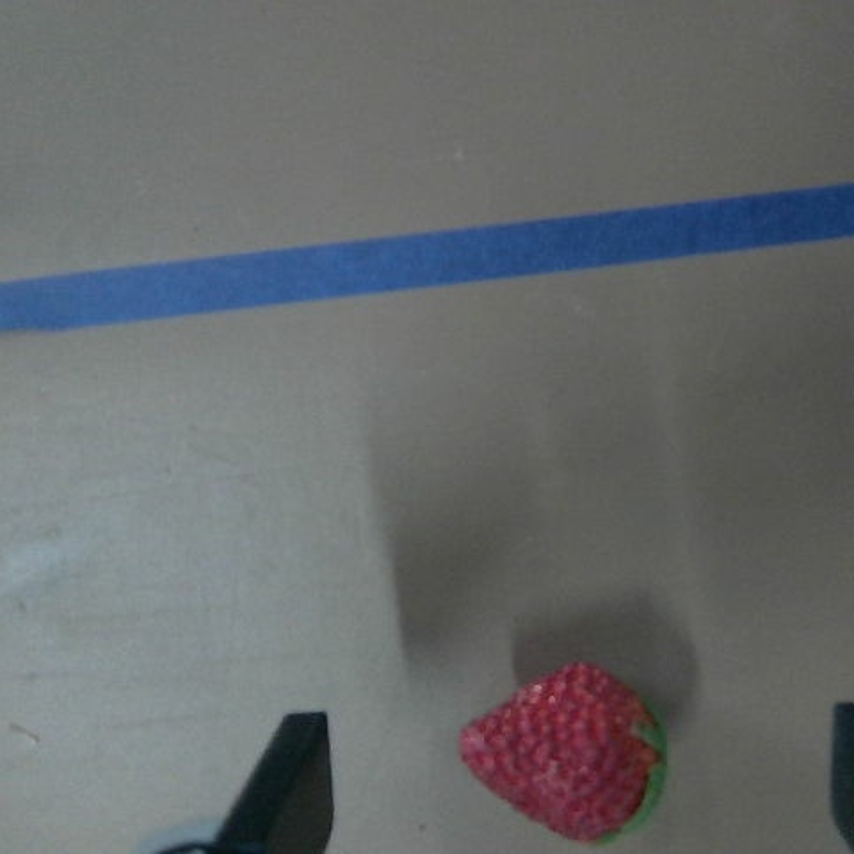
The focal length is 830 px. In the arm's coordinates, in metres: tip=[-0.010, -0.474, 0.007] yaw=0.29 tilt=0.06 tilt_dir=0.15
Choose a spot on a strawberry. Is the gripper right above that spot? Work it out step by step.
Strawberry: pixel (564, 776)
Spot straight below the gripper: (576, 727)
Offset right in the image ≈ -0.003 m
Offset up in the image ≈ -0.003 m
Image right, in the arm's axes = (cos(yaw), sin(yaw)) = (cos(0.29), sin(0.29)) = (0.958, 0.286)
Image up, in the arm's axes = (-sin(yaw), cos(yaw)) = (-0.286, 0.958)
Move = offset right * image right + offset up * image up = -0.003 * (0.958, 0.286) + (-0.003) * (-0.286, 0.958) = (-0.002, -0.004) m
Target = tip + move = (-0.010, -0.474) + (-0.002, -0.004) = (-0.012, -0.478) m
Distance to move = sqrt((-0.002)^2 + (-0.004)^2) = 0.004 m
Lined up (within 0.02 m)? 0.004 < 0.02, so yes
